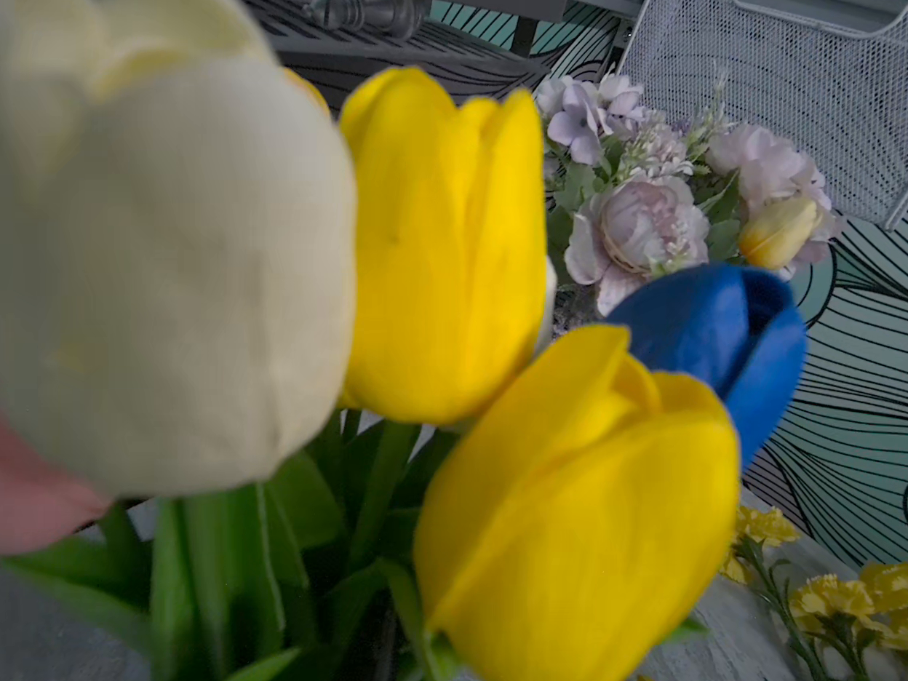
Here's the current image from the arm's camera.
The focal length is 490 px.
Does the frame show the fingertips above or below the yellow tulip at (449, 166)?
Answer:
below
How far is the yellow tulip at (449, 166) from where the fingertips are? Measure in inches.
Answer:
3.0
